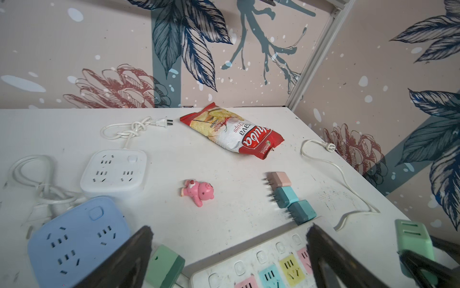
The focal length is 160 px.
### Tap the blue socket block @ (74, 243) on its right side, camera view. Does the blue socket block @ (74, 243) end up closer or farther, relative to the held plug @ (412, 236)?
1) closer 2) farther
2

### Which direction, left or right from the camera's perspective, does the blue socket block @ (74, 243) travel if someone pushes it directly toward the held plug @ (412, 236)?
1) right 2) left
1

